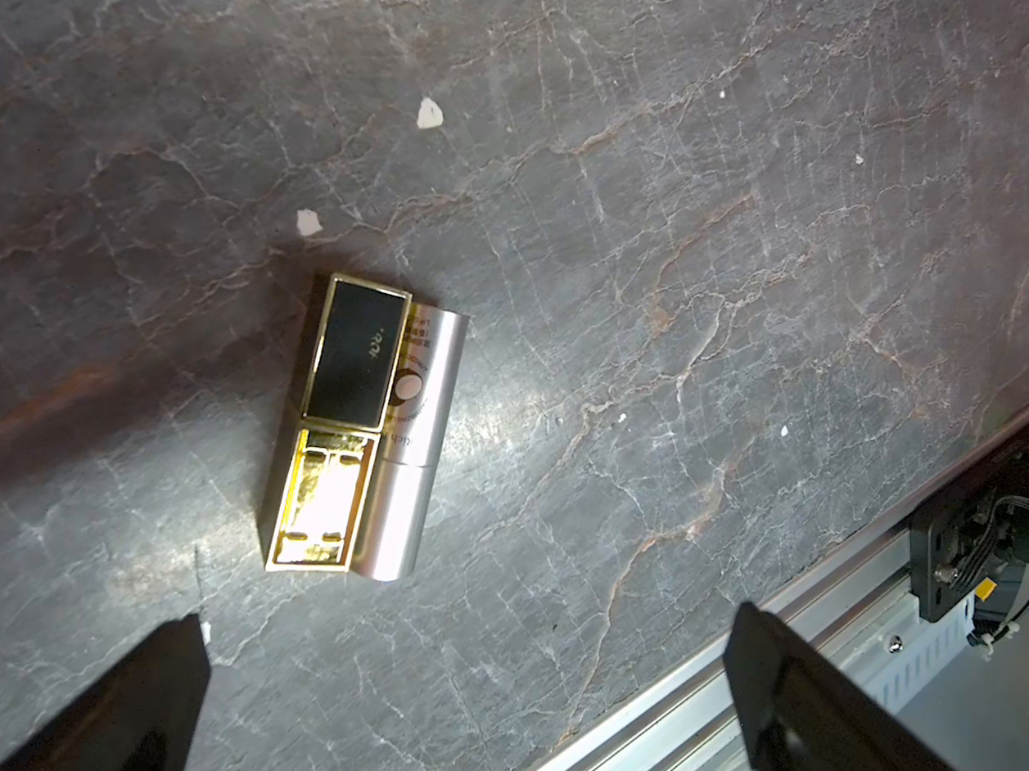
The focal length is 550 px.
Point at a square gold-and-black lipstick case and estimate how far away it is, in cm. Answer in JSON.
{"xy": [322, 466], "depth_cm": 14.8}
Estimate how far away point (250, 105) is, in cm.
14.8
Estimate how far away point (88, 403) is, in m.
0.141
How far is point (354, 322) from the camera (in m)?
0.145
